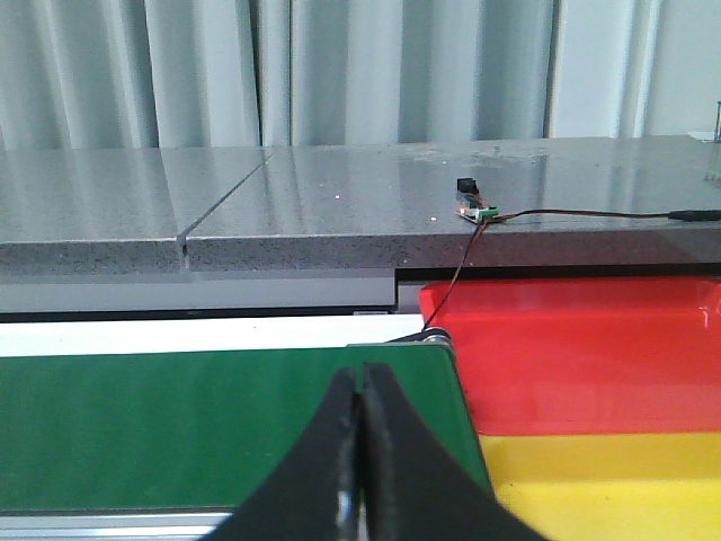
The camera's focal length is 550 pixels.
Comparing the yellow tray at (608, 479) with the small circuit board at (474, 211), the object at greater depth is the small circuit board.
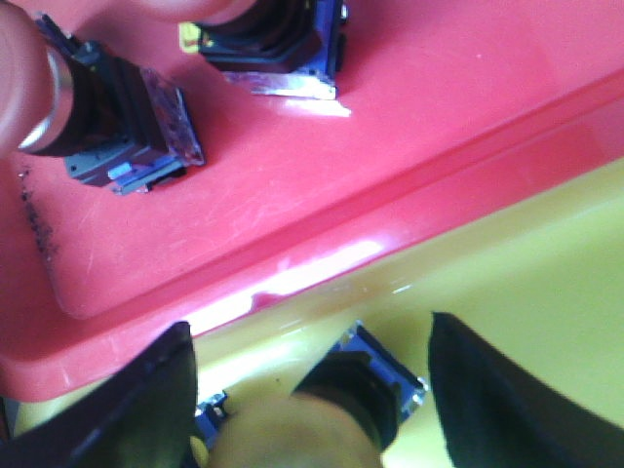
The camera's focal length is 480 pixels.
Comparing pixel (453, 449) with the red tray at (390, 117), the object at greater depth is the red tray at (390, 117).
